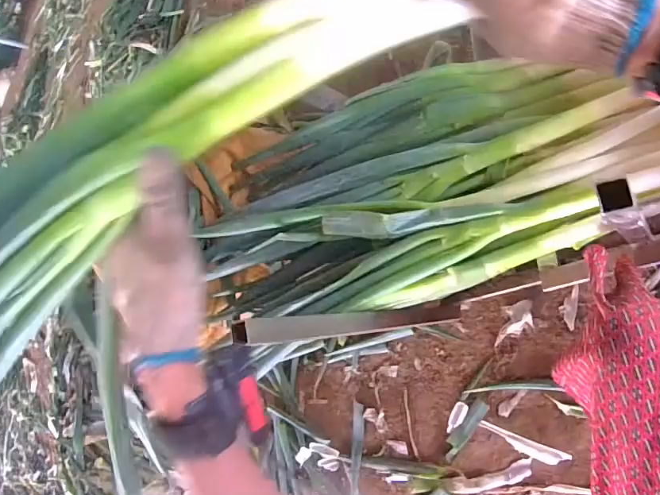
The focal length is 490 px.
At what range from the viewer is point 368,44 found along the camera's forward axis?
25.9 centimetres

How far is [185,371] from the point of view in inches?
10.85

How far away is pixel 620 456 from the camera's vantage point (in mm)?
337

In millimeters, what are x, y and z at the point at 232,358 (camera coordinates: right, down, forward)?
(-73, 77, 342)

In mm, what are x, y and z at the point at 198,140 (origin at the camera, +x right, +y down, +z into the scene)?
(-77, -60, 268)

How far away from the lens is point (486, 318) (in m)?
0.90

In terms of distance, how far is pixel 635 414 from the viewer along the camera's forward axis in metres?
0.33

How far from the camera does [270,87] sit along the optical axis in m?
0.27

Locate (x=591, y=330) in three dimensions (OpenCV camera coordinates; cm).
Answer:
(22.4, 7.1, 37.5)

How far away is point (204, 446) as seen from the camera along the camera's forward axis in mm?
275

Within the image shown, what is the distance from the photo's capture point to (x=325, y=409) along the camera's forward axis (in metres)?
1.16

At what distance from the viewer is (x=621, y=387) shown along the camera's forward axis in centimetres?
33.5
